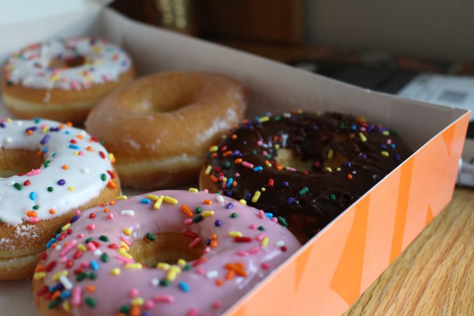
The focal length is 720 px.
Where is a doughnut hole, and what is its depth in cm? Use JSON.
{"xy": [165, 249], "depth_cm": 25.6}
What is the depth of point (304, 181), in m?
0.27
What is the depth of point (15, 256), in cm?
26.1
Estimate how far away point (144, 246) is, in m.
0.25
